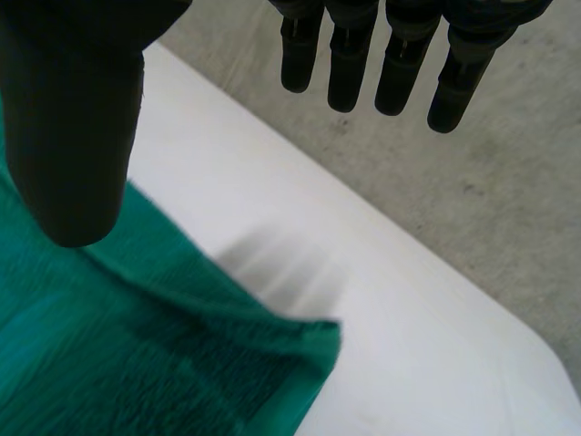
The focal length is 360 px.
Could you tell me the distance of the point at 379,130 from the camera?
1.731ft

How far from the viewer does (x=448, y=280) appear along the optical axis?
486mm

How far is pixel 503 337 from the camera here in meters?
0.438

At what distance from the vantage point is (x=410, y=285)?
406 mm

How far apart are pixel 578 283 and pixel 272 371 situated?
0.496 m

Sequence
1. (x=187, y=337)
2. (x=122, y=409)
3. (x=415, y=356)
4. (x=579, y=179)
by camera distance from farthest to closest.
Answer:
(x=579, y=179) > (x=415, y=356) > (x=187, y=337) > (x=122, y=409)

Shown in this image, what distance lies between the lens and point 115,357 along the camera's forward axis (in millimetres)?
126

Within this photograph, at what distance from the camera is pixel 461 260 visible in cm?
53.9

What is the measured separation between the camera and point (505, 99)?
0.454 metres

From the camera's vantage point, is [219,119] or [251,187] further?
[219,119]

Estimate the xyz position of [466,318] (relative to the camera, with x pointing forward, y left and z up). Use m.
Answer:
(0.420, -0.206, -0.118)

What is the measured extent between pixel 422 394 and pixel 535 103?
1.260ft

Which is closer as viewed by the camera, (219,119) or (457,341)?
(457,341)

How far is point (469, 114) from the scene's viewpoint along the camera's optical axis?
0.475 meters

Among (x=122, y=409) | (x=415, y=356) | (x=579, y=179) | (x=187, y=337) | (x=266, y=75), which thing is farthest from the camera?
(x=266, y=75)

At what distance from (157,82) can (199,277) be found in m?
0.366

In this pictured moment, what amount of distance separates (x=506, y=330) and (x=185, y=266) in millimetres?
436

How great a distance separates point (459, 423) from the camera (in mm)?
269

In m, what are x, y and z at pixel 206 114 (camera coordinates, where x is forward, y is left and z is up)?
(0.472, 0.112, 0.137)

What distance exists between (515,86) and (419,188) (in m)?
0.174

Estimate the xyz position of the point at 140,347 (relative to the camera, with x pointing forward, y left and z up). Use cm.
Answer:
(13.2, 5.6, -4.8)

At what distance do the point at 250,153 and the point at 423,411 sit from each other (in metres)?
0.324

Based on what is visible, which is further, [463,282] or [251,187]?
[463,282]
